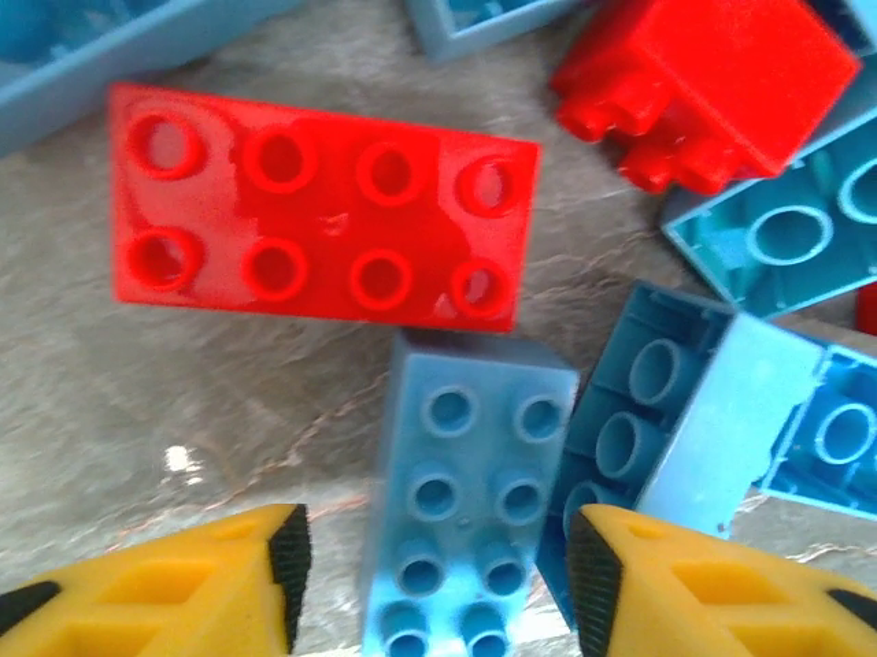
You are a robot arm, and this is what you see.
When handing tools across in bottom-to-top image order, which of the red lego located at 256,205 or the small teal brick located at 480,404 passes over first?
the small teal brick

With y pointing up, when moving the mouse from the red lego located at 256,205 to the small teal brick located at 480,404, is the vertical offset negative or positive?
negative

If I flick the red lego located at 256,205 sideways toward whichever left-or-right border of the image is closest, does it go left or right?
left

If the image were flipped so that left becomes right, which side of the small teal brick located at 480,404 would the red lego located at 256,205 be on, left or right?
right

